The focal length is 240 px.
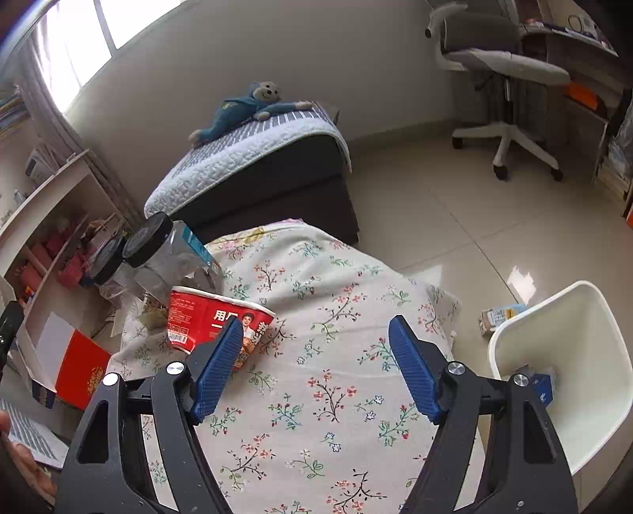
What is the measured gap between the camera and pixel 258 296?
34.2 cm

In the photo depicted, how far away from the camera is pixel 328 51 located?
770mm

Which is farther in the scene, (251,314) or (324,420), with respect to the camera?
(251,314)

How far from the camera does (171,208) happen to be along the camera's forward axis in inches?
21.30

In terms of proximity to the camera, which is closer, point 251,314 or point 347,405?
point 347,405

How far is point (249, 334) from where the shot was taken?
266 mm

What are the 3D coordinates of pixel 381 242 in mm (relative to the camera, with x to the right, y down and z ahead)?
(191, -46, 702)

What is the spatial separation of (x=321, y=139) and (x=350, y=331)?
39.2 centimetres

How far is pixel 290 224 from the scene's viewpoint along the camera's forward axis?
1.432 ft

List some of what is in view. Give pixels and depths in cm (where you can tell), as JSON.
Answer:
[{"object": "red noodle cup", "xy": [210, 320], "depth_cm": 28.4}, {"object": "blue box", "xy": [544, 386]}, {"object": "white bin", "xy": [574, 356]}, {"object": "small carton", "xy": [501, 316], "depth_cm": 41.4}]

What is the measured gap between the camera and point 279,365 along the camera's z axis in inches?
10.40

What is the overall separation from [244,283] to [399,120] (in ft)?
3.669

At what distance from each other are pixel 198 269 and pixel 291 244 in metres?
0.154

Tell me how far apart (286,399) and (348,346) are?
91 mm

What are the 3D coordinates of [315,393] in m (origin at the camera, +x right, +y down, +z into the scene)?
(-0.002, 0.142, 0.230)

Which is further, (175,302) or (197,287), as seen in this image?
(197,287)

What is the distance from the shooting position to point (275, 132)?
49.5cm

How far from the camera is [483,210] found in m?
0.650
